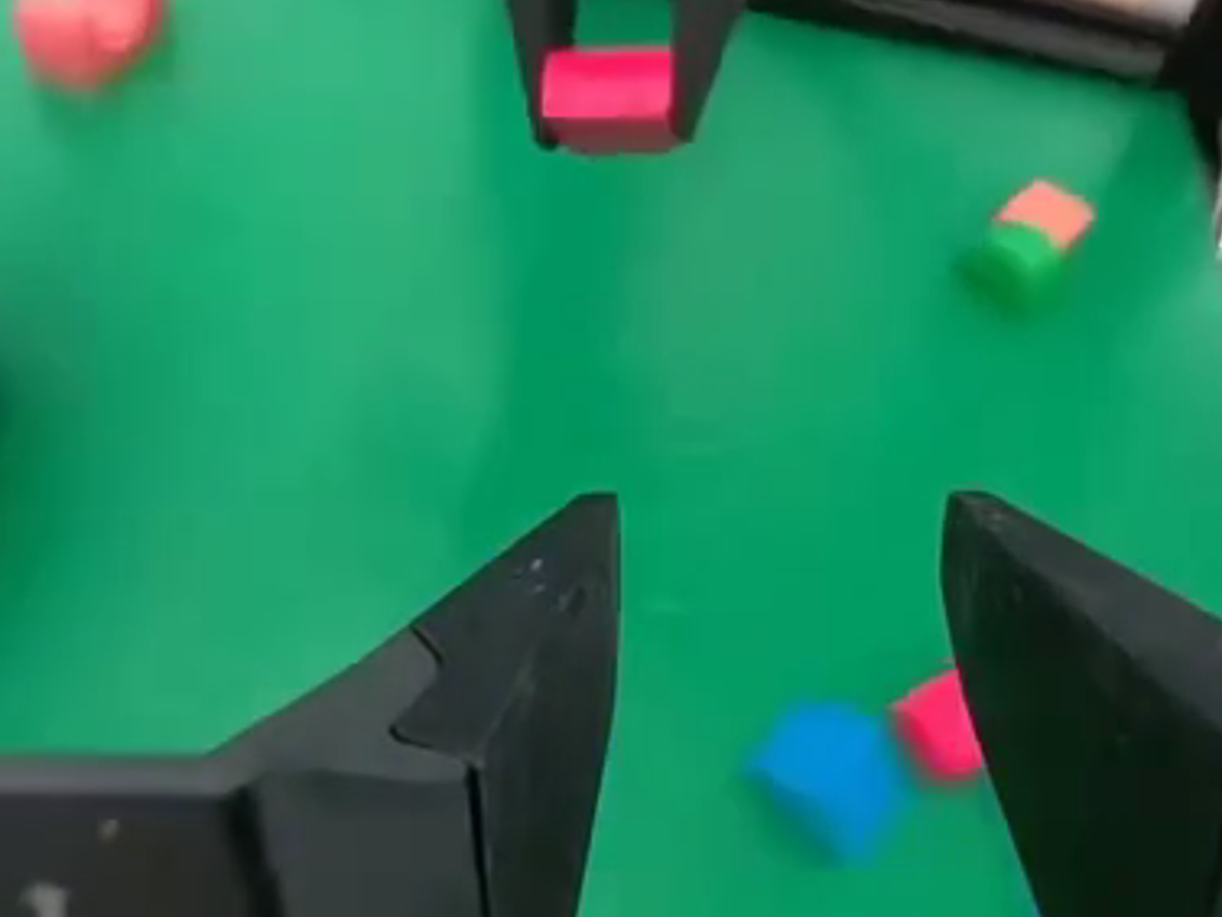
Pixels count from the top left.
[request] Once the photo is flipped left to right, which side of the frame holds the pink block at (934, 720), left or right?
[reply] Left.
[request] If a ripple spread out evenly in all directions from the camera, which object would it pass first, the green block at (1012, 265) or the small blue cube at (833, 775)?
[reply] The small blue cube.
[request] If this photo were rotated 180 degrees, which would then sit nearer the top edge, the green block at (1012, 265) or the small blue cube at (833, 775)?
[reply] The small blue cube.
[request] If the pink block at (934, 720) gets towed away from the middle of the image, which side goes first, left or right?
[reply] Right.
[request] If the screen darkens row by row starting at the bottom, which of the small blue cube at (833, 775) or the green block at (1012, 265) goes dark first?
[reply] The small blue cube.
